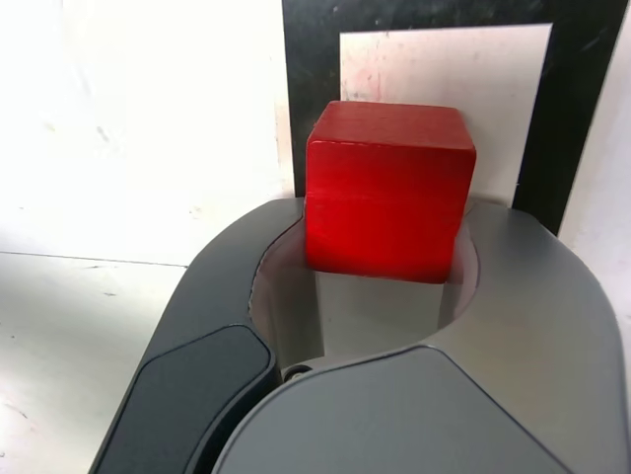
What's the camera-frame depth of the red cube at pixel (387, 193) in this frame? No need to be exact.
approx. 0.10 m
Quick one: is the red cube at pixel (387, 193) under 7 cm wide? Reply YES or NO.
YES
